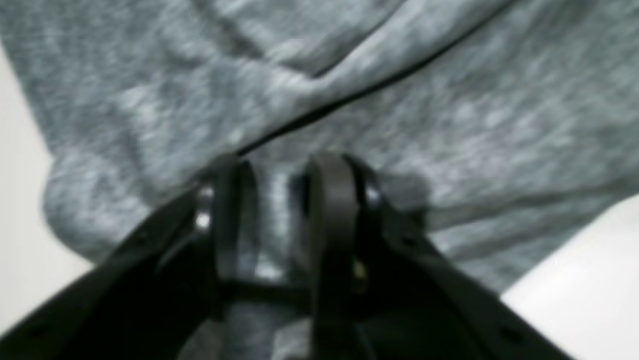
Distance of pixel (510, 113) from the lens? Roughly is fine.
I'd estimate 12 cm.
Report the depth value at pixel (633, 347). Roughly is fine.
11 cm, roughly.
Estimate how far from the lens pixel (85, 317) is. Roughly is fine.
About 6 cm.
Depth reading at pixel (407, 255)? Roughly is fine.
Roughly 8 cm from the viewpoint.
